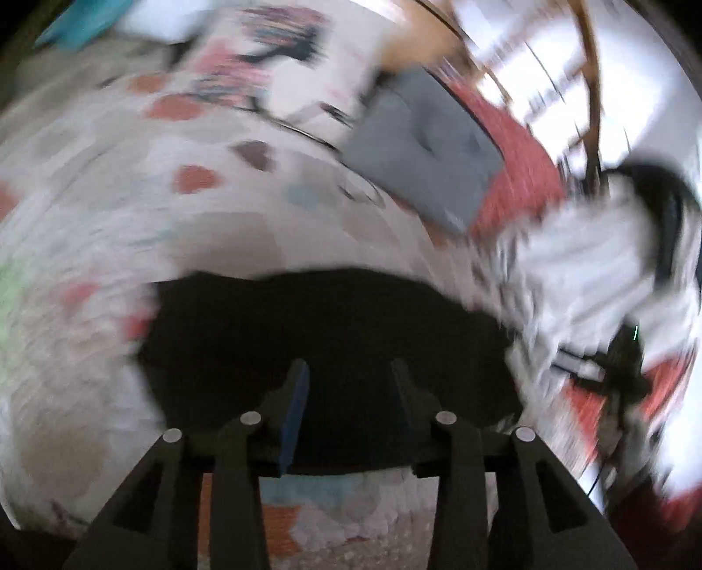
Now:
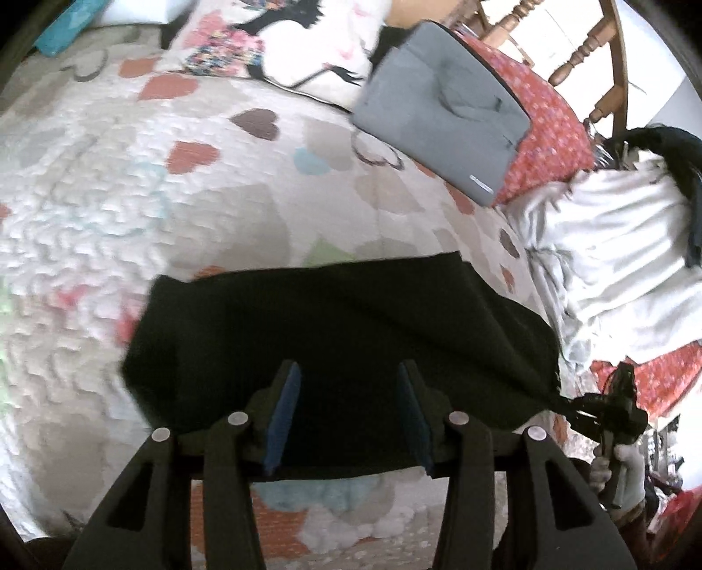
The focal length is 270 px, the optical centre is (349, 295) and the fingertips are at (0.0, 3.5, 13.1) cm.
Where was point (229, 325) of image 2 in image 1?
[231, 328]
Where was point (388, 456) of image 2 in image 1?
[379, 455]
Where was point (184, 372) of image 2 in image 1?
[190, 368]
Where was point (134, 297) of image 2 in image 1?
[143, 298]
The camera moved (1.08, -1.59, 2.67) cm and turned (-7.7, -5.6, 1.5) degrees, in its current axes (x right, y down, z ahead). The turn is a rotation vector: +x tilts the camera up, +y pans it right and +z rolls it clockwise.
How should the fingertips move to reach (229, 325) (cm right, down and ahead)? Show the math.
Match in image 1: (231, 328)
Lens distortion: small
Corrected for the turn = (231, 328) rotated by (7.7, 5.6, -1.5) degrees = (262, 294)
Shift in x = 262 - 229 = 33 px
Pixels from centre = 262 - 349 = -87 px
Depth = (focal length × move right - pixels from centre × move ahead) / shift = (270 × 1.08 - (-87) × 2.67) / 33 = (291.6 - (-232.29)) / 33 = 523.89 / 33 = 15.9 cm
Right of the camera ≈ -7.6 cm
Down from the camera ≈ 1.9 cm
From the fingertips = (right, down, depth) - fingertips = (-7.6, 1.9, 15.9) - (0.0, 3.5, 13.1) = (-7.6, -1.6, 2.8) cm
Would the fingertips close on that exact spot? no
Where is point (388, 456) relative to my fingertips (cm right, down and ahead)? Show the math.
Match in image 1: (379, 455)
Lens distortion: large, but it mostly cancels out here
Corrected for the turn = (379, 455) rotated by (7.7, 5.6, -1.5) degrees = (407, 410)
Shift in y = 410 - 456 = -46 px
Pixels from centre = 410 - 295 = 115 px
Depth = (focal length × move down - pixels from centre × move ahead) / shift = (270 × (-1.59) - 115 × 2.67) / (-46) = (-429.3 - 307.05) / (-46) = -736.35 / (-46) = 16.0 cm
Right of the camera ≈ 2.7 cm
Down from the camera ≈ 11.0 cm
From the fingertips = (right, down, depth) - fingertips = (2.7, 11.0, 16.0) - (0.0, 3.5, 13.1) = (2.7, 7.5, 2.9) cm
Would the fingertips close on that exact spot? no
